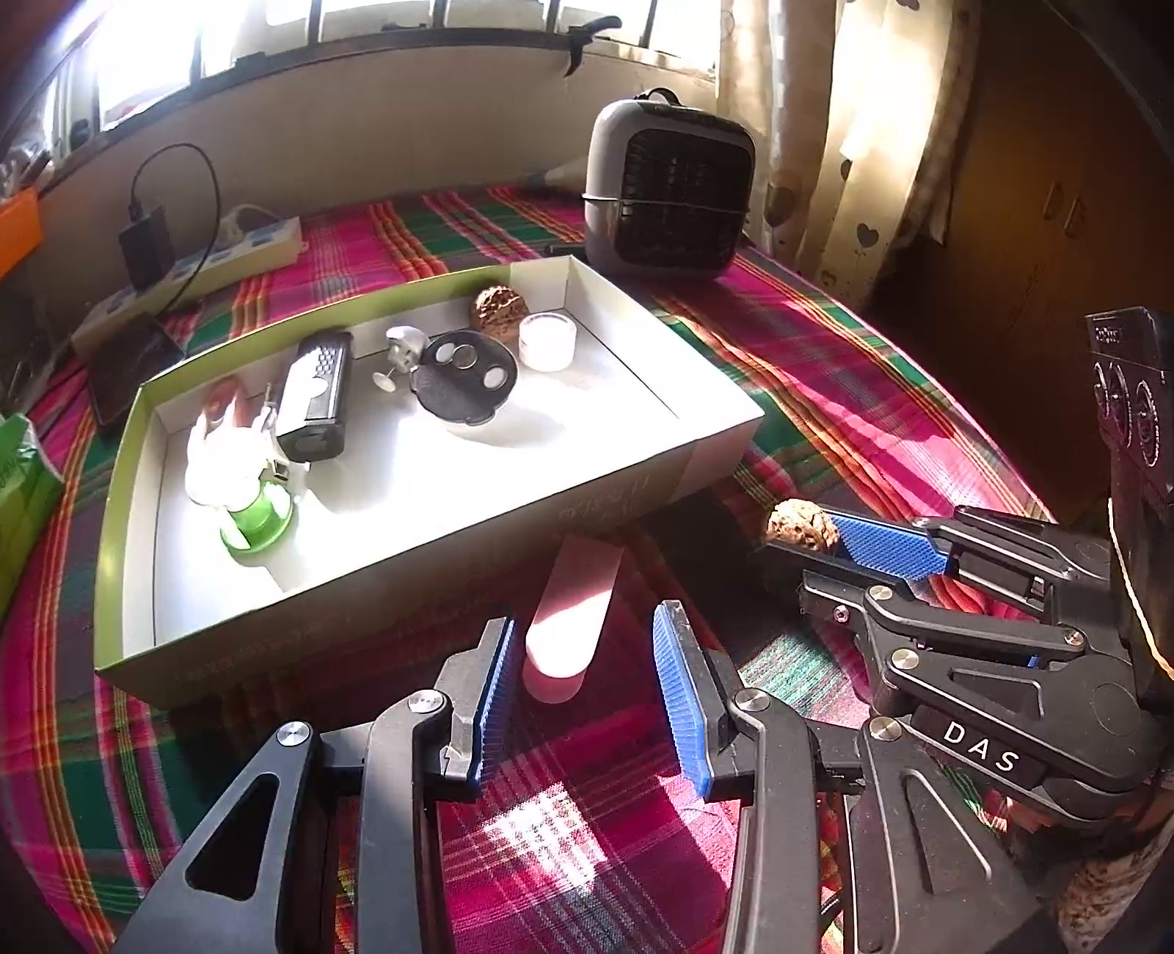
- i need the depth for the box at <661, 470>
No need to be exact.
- 14 centimeters
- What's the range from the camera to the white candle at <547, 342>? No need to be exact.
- 20 centimeters
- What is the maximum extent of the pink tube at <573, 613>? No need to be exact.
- 5 centimeters
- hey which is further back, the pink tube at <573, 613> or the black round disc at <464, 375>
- the black round disc
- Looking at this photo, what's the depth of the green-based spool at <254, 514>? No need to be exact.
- 13 centimeters
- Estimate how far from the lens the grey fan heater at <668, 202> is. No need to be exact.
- 24 centimeters
